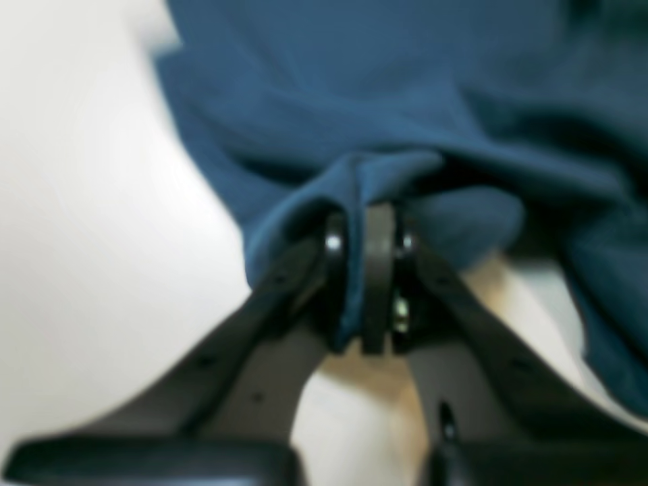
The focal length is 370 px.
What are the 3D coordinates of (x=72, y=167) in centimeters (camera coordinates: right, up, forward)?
(-14.1, 4.3, 22.3)

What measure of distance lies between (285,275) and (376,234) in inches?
1.06

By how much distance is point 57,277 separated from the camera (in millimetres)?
214

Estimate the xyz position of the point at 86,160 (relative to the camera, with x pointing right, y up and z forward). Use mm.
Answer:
(-134, 47, 224)

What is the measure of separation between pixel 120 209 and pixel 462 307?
0.21 meters

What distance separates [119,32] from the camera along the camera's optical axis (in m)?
0.24

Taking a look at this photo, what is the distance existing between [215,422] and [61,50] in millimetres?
267

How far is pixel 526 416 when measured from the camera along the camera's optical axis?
49 mm

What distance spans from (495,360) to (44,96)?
0.28 meters

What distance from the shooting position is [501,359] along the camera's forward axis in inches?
2.37

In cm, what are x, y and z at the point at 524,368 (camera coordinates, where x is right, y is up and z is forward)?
(3.4, -2.1, 5.9)

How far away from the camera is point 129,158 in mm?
224

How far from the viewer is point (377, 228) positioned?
99mm

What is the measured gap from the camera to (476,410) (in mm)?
60

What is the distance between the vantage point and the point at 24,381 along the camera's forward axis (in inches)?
8.05

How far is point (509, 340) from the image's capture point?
0.213 ft

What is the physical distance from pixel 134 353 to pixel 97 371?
2.0 cm
